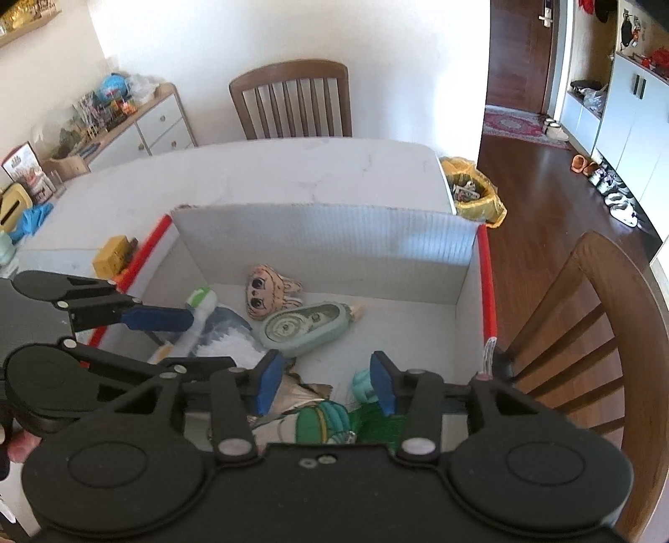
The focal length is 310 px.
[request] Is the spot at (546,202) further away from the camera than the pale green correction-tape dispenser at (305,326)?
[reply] yep
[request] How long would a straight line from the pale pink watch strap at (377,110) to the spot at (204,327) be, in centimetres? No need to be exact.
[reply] I don't see the pale pink watch strap anywhere in the frame.
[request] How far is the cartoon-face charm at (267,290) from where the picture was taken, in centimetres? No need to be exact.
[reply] 29 centimeters.
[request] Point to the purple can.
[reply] There isn't a purple can in this view.
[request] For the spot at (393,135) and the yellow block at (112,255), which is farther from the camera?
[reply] The spot at (393,135) lies farther out.
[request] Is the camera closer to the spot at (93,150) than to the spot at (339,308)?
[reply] nope
